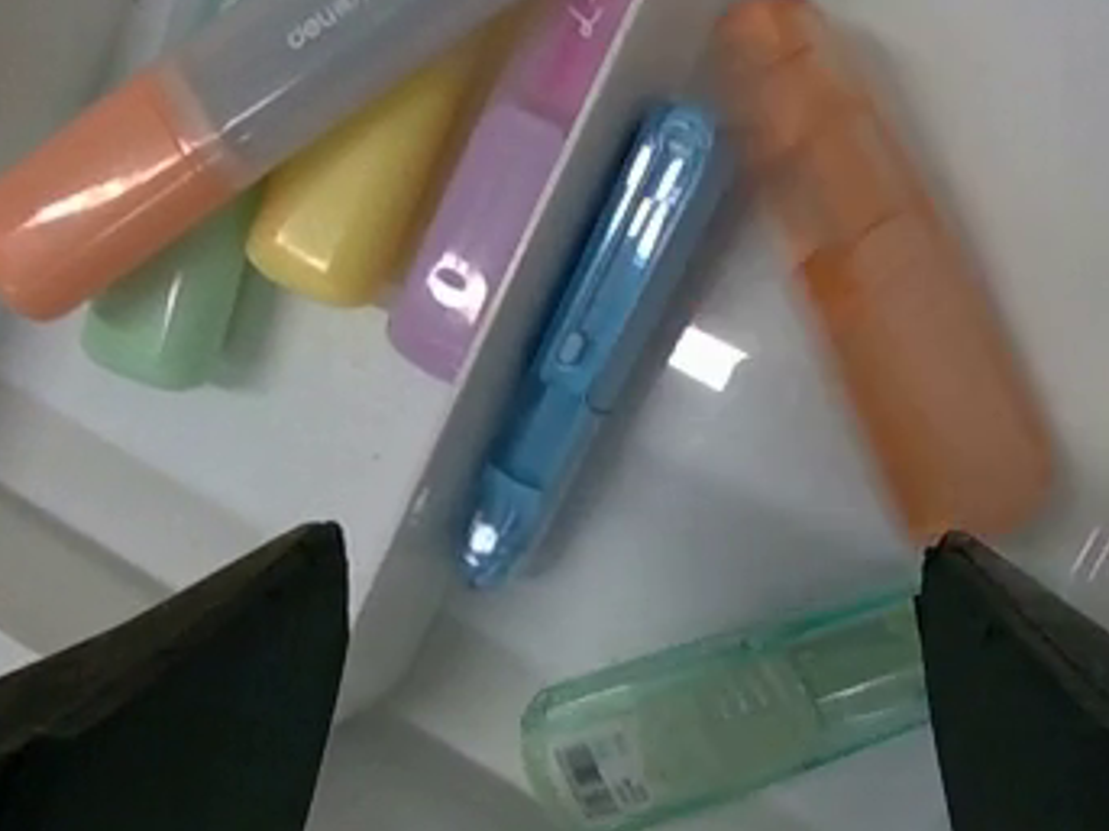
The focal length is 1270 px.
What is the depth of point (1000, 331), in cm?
19.6
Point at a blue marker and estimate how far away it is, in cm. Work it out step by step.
Pixel: (674, 179)
Opposite edges: (484, 586), (704, 114)
Span in the image = √((704 − 484)² + (586 − 114)²) = 521 px
Physical span ≈ 8.2 cm
Depth = focal length × physical span ÷ span in the image = 1270 × 8.2 ÷ 521 = 20.0 cm
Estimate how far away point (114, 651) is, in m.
0.103
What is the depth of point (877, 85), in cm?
19.9
